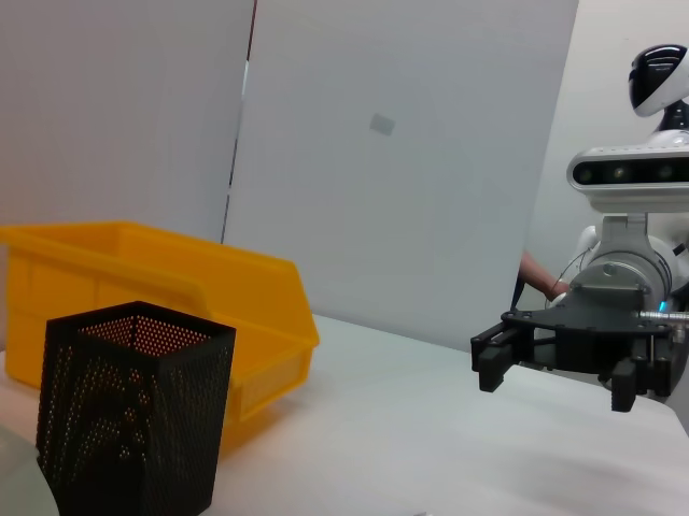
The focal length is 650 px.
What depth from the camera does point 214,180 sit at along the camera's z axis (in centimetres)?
86.1

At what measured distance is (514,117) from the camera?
2.603 ft

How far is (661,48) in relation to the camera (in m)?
1.869

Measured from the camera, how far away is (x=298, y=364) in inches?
20.67

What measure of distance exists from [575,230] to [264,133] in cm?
183.7

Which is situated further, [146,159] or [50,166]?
[146,159]

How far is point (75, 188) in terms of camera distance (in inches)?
24.75

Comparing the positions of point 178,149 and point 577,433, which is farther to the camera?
point 178,149

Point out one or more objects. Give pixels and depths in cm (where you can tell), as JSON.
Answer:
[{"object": "yellow trash can", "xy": [248, 296], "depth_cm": 55.8}, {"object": "black mesh pen holder", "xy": [134, 414]}]

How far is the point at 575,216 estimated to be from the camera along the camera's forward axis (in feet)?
7.960

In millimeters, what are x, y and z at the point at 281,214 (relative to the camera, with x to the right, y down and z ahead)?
(-75, -62, 881)

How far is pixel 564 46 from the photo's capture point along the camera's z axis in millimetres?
770

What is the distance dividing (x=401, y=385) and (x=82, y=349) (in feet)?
1.280

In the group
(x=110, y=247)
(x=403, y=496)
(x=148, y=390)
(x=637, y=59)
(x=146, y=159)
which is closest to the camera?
(x=148, y=390)

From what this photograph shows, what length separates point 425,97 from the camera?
0.814 meters

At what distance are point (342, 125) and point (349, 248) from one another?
6.33 inches

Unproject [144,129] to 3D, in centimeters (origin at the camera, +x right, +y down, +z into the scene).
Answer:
(-20.6, -14.1, 70.5)

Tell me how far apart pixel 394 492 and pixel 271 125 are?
21.87 inches
